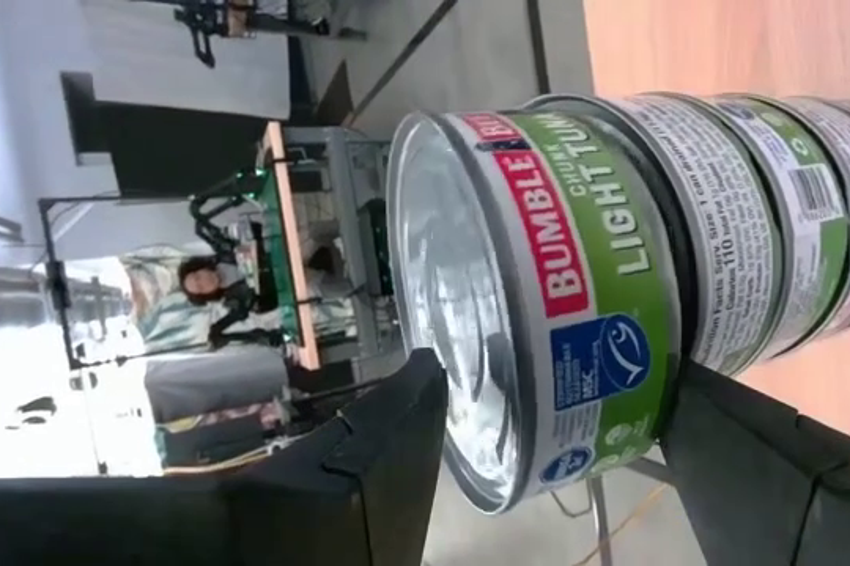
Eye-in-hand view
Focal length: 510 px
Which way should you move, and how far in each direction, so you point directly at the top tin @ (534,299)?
left 0.5 cm, up 2.5 cm

